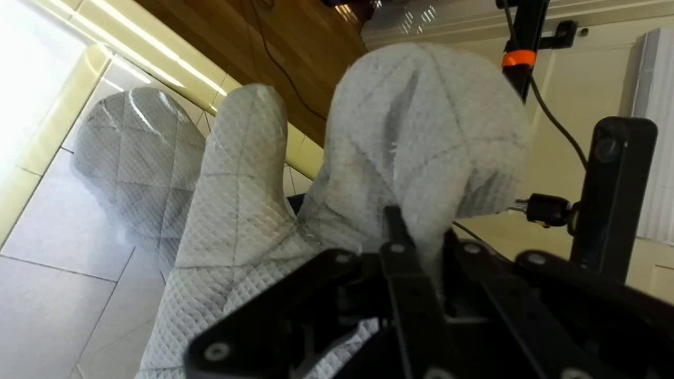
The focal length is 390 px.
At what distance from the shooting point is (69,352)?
0.395 m

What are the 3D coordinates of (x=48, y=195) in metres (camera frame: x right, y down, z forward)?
(-0.274, 0.004, 0.365)

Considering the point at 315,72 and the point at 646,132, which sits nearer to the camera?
the point at 646,132

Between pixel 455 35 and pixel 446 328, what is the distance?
179.6 cm

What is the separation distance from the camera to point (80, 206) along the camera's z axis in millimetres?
384

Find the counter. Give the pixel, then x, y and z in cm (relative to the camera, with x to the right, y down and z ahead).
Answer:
(63, 210), at (-26.8, 1.9, 37.5)

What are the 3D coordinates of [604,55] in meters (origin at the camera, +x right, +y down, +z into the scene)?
(0.886, -0.457, 1.298)

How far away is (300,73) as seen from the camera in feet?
5.625

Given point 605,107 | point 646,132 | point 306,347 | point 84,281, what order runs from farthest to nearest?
1. point 605,107
2. point 84,281
3. point 646,132
4. point 306,347

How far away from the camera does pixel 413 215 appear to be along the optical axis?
14.7 cm

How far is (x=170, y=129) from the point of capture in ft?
1.292

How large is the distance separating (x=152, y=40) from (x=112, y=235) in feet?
0.687

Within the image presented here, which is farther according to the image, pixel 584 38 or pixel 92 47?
pixel 584 38

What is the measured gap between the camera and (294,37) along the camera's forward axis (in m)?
1.671

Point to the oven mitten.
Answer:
[253,221]

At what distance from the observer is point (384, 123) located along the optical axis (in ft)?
0.513

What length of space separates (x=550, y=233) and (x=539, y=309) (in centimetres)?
119.7

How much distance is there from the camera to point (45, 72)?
0.361 metres

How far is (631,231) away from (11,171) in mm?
527
